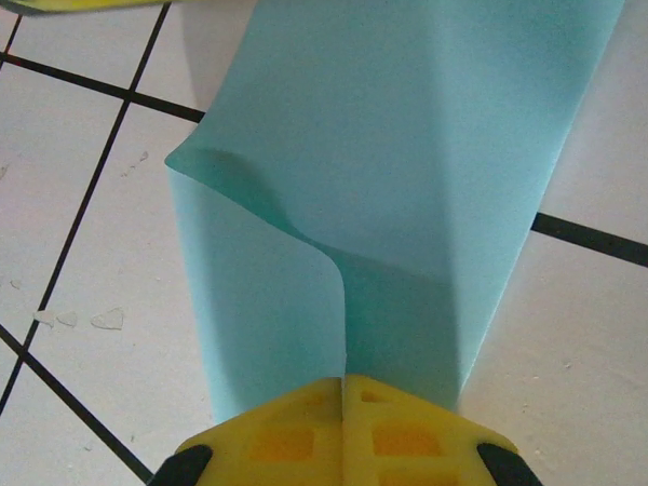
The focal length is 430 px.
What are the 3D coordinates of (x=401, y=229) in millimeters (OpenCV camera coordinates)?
(18, -3, 97)

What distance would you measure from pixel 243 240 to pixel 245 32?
6.6 centimetres

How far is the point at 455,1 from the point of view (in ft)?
0.333

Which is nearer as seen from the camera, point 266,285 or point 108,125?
point 266,285

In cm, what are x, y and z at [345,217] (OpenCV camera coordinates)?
(0.5, -0.6, 10.3)

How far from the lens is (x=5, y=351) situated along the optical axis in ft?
0.523

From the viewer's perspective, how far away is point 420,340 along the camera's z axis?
0.091 meters

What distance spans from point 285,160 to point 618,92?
76 mm

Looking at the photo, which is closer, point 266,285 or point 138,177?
point 266,285

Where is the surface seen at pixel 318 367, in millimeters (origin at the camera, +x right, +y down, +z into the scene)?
(-1, 29, 99)

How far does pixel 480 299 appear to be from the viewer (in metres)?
0.087

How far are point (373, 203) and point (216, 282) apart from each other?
0.049 m

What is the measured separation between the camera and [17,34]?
199 millimetres

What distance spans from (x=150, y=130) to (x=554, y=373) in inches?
5.36

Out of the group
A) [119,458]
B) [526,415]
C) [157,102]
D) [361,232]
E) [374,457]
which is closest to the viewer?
[374,457]

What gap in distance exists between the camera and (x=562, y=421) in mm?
77

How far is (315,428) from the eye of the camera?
2.73 inches

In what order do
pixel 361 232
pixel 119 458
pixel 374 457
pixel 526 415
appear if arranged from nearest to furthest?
pixel 374 457
pixel 526 415
pixel 361 232
pixel 119 458

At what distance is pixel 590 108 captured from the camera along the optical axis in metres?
0.084

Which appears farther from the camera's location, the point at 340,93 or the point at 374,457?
the point at 340,93

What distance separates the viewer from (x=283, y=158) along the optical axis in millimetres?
115

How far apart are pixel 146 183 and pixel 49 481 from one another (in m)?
0.100

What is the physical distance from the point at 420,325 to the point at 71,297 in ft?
0.399
